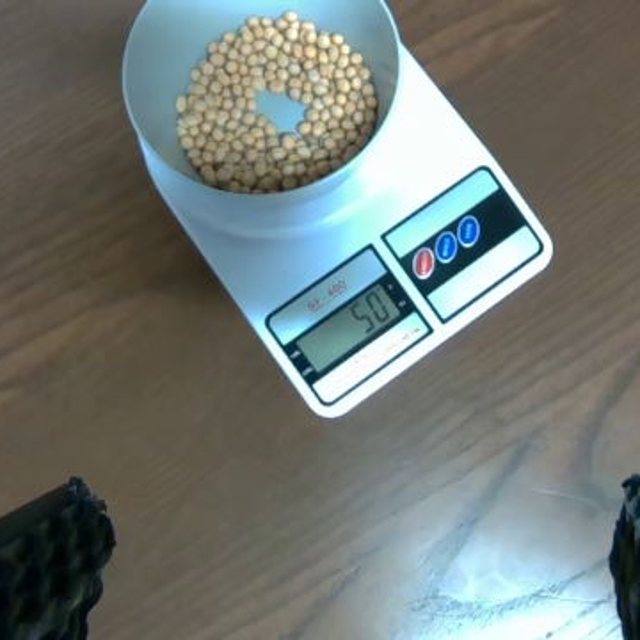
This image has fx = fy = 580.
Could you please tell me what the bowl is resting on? A kitchen scale
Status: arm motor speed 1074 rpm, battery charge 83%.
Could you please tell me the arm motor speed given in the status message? The arm motor speed is 1074 rpm.
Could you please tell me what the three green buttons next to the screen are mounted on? The three buttons aren't green; one is red and two are blue, and they are on the scale's front panel.
Gripper-to-scale at (484, 159) alignment offset, please. Answer in centimeters. A rough figure will do. Use signs: + is left and down. -6, -1
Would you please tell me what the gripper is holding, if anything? Nothing; it is empty
